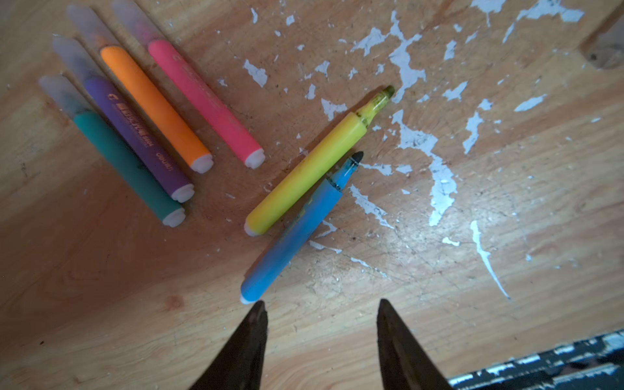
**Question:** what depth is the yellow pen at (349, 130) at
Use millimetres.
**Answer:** 129 millimetres

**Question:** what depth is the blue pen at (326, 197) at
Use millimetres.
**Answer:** 135 millimetres

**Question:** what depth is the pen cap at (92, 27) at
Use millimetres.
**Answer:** 151 millimetres

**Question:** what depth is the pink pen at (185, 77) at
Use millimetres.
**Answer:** 140 millimetres

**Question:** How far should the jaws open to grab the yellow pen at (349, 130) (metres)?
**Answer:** 0.015 metres

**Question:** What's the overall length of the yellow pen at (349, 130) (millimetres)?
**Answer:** 123 millimetres

